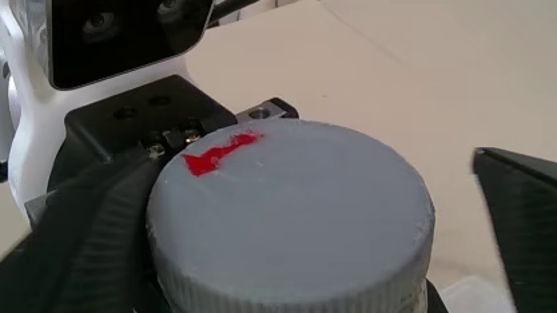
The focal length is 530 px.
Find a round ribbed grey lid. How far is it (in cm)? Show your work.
Location: (301, 240)
Endpoints: (148, 230), (432, 230)
Apparent size = 432 - 148 = 284 px
Physical size ~ 4.5 cm
Depth = focal length * physical size / apparent size = 530 * 4.5 / 284 = 8.4 cm
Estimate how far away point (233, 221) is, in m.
0.085
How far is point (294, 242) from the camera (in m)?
0.080
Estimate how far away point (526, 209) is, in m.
0.082
